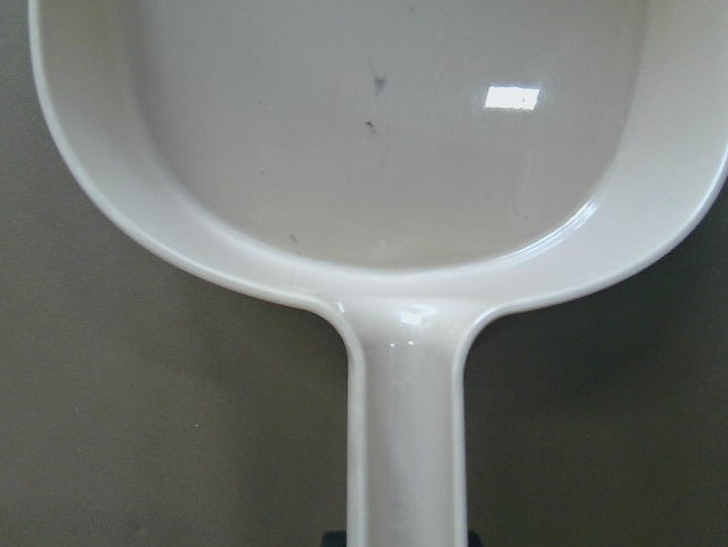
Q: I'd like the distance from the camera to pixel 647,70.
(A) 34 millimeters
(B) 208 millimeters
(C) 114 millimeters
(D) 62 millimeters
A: (B) 208 millimeters
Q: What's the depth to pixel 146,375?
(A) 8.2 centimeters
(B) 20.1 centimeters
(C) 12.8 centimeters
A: (B) 20.1 centimeters
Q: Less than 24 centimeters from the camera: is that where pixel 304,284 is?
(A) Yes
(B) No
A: (A) Yes
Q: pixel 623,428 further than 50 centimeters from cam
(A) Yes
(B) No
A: (B) No
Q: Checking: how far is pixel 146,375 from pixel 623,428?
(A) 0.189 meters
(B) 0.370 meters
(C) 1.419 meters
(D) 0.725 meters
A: (A) 0.189 meters
